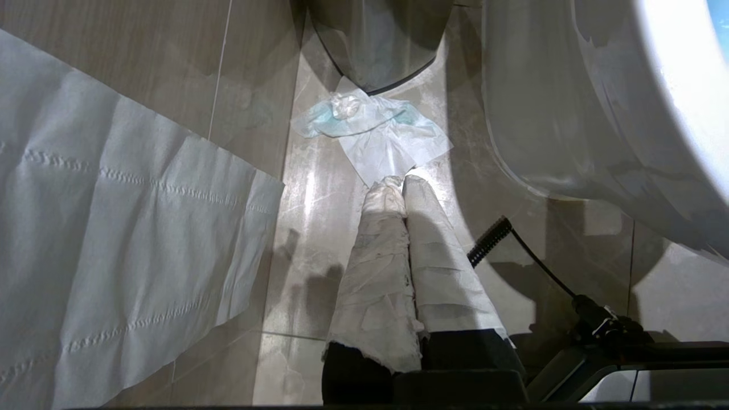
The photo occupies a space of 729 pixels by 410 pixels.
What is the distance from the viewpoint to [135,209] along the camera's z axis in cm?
14.4

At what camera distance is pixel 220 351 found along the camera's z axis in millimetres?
490

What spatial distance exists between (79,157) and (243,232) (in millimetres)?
137

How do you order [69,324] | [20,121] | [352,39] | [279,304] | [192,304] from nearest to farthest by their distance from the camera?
[20,121] → [69,324] → [192,304] → [352,39] → [279,304]

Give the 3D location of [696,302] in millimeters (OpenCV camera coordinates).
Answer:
(597, 168, 633)

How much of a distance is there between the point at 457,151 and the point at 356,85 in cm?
21.4

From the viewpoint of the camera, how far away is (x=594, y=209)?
64.9 cm

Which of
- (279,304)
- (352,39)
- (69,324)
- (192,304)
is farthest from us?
(279,304)

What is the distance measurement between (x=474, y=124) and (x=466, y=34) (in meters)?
0.171

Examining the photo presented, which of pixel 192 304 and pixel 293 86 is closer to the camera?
pixel 192 304

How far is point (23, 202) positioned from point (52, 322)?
0.040 m

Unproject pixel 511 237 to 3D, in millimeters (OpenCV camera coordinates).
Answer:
(267, 51, 645)

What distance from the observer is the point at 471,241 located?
0.644m

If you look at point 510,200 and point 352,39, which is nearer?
point 352,39

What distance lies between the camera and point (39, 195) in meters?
0.104

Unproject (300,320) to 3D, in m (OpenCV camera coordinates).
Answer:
(-0.102, 0.193, 0.630)

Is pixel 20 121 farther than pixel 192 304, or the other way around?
pixel 192 304

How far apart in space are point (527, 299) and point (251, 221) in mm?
548

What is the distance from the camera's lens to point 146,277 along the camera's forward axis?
0.157 metres

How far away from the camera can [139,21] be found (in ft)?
0.884

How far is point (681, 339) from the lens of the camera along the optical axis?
2.056 feet

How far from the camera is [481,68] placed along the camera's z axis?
668mm

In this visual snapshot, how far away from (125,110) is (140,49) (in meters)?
0.183
